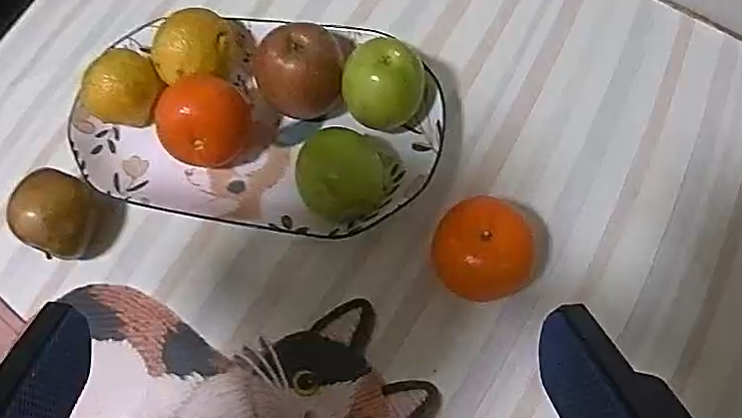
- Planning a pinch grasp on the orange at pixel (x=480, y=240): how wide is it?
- 6.1 cm
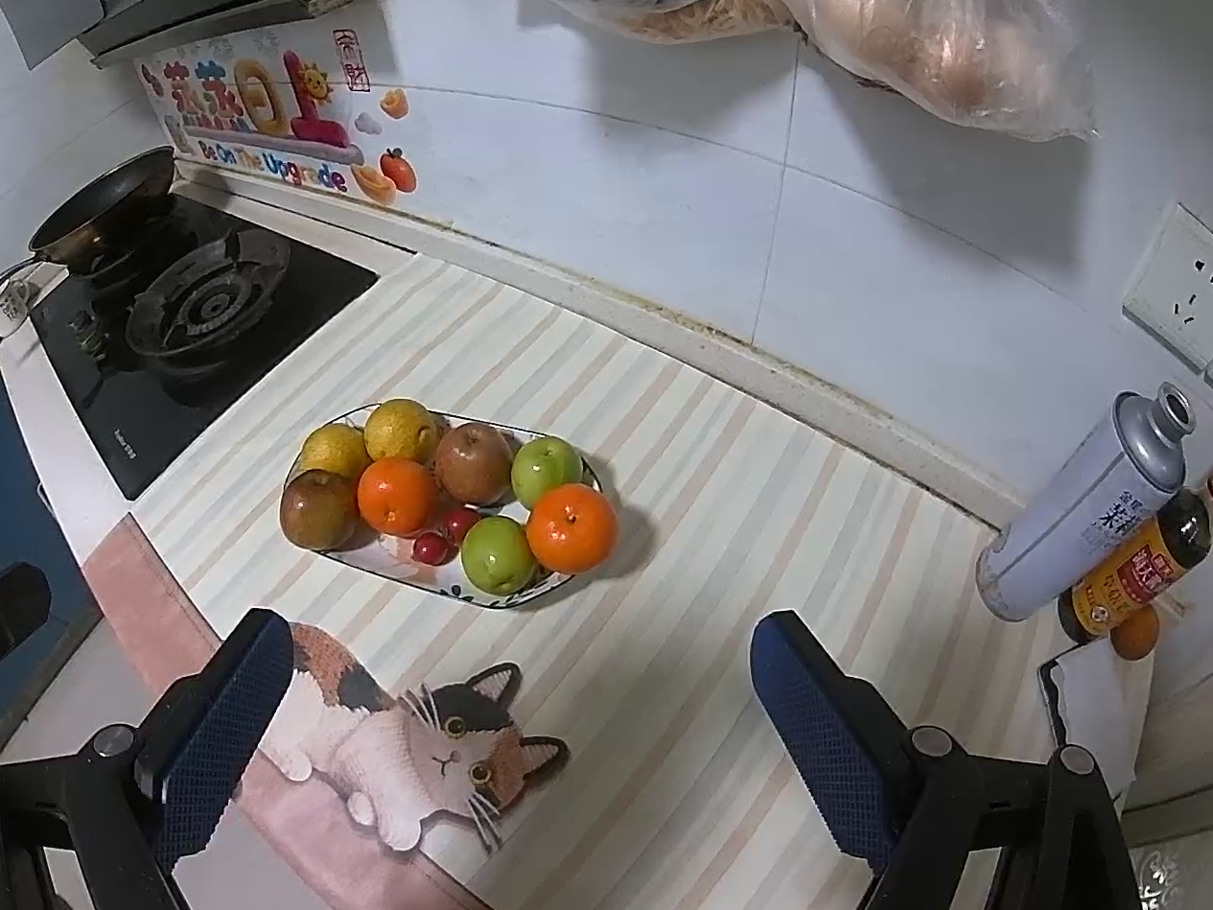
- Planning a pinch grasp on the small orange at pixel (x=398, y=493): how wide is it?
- 6.3 cm
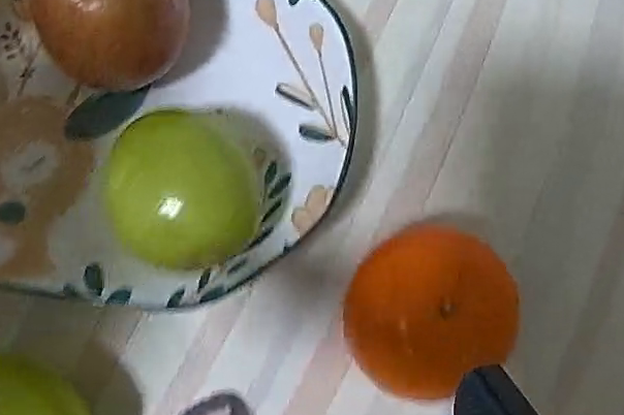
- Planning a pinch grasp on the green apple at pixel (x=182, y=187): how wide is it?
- 5.0 cm
